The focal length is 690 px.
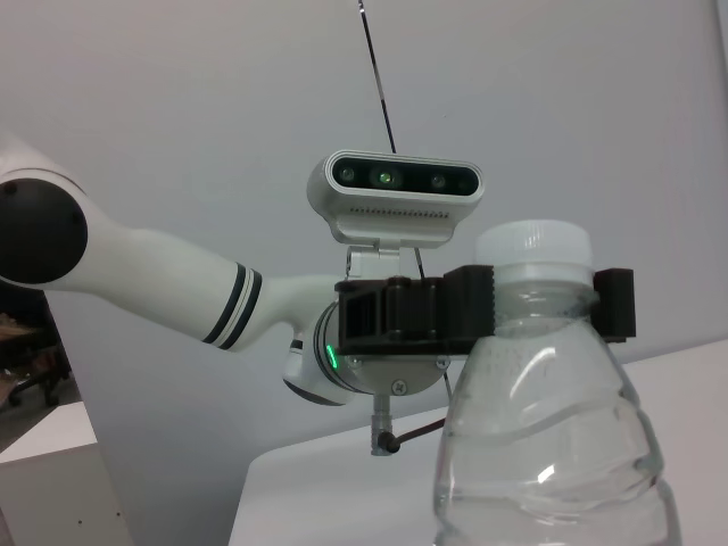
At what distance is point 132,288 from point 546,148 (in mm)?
488

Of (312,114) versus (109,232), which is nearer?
(109,232)

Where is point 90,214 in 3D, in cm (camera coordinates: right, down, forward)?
(-16.2, -3.5, 40.0)

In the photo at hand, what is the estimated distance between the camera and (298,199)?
2.399 ft

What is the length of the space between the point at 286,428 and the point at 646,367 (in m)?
0.41

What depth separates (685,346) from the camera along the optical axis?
2.617 ft

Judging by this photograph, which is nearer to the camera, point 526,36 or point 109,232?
point 109,232

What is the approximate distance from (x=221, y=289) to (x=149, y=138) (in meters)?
0.35

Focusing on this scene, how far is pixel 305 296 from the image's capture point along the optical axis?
0.45 metres

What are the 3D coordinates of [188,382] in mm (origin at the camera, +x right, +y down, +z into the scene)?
(-201, 119, 758)

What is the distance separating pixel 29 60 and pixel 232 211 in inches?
9.45

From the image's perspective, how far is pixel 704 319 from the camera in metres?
0.79

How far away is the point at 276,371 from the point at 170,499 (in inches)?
7.55

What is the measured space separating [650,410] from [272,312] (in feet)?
1.38

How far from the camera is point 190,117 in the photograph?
0.70 metres

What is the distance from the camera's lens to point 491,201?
2.453ft

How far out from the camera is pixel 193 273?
0.41 m

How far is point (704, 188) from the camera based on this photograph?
0.76m

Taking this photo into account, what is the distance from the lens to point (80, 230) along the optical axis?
0.39 meters

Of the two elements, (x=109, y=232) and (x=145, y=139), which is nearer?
(x=109, y=232)

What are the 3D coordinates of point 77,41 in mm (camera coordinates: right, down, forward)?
(-287, -228, 680)
